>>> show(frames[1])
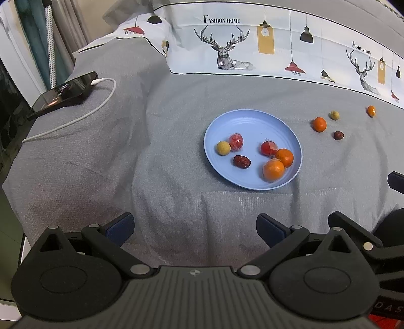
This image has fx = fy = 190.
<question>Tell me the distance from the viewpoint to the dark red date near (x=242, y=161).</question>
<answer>13.0 inches</answer>
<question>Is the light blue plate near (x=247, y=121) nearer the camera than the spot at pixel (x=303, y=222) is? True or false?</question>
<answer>false</answer>
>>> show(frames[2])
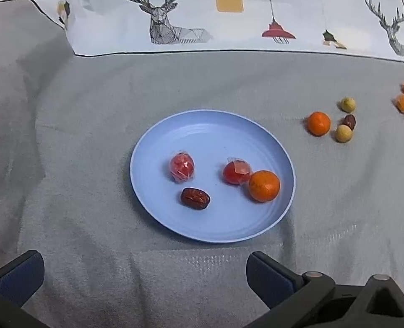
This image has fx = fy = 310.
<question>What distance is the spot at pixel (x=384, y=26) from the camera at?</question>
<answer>26.3 inches</answer>
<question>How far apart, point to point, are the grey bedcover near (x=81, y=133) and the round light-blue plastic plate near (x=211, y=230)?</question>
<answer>8.8 inches</answer>
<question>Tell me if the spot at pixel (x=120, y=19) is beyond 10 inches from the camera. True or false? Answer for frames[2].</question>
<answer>true</answer>
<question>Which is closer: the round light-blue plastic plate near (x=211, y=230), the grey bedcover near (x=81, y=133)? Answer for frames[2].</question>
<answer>the round light-blue plastic plate</answer>
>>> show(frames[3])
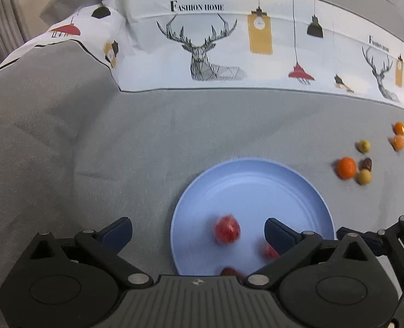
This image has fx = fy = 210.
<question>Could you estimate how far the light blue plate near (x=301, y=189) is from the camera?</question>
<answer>9.7 inches</answer>
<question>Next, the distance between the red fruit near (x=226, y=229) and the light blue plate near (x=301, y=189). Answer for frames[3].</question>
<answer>4.7 inches</answer>
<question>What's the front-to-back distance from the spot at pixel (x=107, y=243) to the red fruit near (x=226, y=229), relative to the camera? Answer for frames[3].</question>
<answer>4.2 inches</answer>
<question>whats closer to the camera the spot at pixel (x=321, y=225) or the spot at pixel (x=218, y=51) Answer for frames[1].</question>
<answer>the spot at pixel (x=321, y=225)</answer>
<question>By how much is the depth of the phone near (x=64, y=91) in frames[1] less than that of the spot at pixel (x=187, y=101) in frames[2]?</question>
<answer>8.8 inches</answer>
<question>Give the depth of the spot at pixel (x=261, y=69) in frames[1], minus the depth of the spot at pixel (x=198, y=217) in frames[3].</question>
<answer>11.7 inches</answer>
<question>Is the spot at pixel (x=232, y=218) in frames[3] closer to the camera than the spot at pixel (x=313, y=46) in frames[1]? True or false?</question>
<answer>true</answer>
